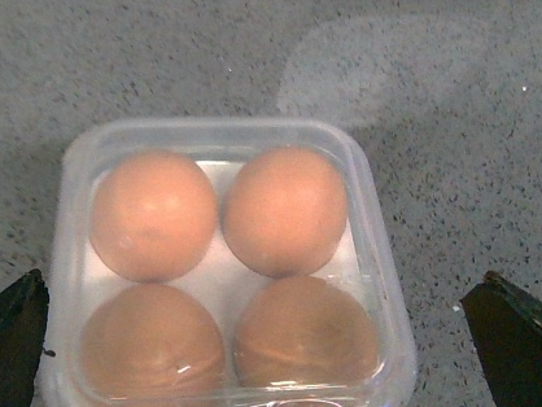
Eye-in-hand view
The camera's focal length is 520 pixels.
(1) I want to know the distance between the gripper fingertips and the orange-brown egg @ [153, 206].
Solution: 54 millimetres
